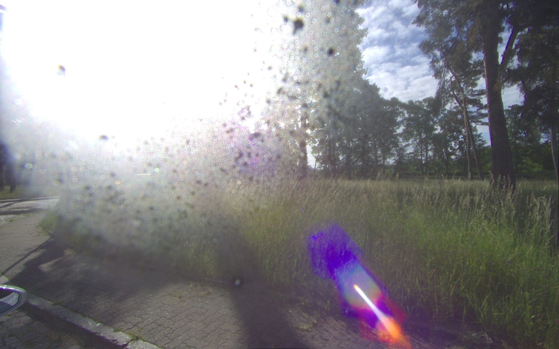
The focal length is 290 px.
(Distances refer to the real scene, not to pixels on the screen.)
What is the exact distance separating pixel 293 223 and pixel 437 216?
2095 millimetres

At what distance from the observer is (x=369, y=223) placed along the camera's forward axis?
3.99 meters

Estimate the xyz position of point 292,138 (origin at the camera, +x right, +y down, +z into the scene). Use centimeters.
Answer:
(85, -275, 1994)

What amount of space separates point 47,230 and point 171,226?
5.20 meters

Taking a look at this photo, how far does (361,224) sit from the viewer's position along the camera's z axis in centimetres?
409

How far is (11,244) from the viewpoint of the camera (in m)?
6.54

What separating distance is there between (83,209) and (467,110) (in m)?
43.5

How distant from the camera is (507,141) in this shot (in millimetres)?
9952

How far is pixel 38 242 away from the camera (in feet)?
21.8

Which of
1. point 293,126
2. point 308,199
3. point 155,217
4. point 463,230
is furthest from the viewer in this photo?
point 293,126

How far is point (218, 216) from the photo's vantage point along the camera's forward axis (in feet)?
16.1

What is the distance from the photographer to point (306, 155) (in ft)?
65.5

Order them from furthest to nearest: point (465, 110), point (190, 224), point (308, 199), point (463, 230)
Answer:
point (465, 110) → point (190, 224) → point (308, 199) → point (463, 230)

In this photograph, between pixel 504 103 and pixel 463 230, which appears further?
pixel 504 103

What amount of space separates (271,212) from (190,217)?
1.65m

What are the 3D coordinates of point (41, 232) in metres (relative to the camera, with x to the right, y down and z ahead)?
(-6.72, 1.43, 8.06)

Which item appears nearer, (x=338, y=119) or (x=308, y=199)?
(x=308, y=199)

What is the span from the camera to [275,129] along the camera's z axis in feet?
75.1

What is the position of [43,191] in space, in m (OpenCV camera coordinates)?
(-22.23, 1.04, 26.90)

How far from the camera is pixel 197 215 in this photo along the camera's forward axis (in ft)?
19.4

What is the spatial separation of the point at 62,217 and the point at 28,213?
30.8 ft

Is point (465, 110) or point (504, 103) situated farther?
point (465, 110)

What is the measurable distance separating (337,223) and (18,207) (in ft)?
66.3
